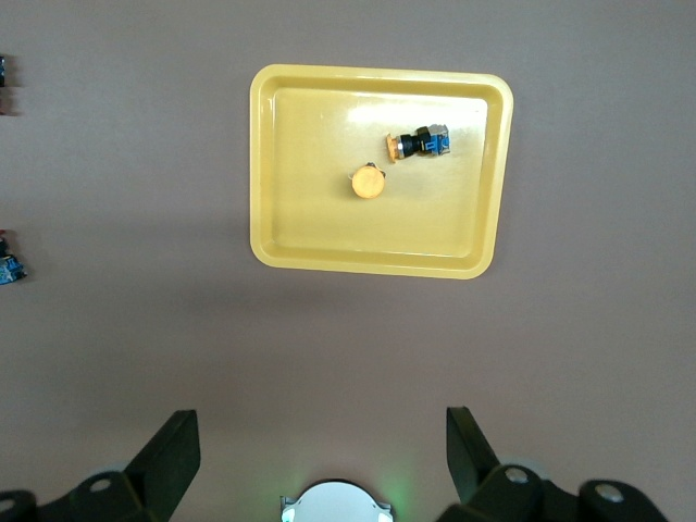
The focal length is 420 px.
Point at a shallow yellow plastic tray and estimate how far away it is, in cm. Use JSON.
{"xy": [322, 120], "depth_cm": 56.3}
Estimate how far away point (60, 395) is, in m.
0.689
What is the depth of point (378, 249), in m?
0.601
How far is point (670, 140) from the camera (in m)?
0.542
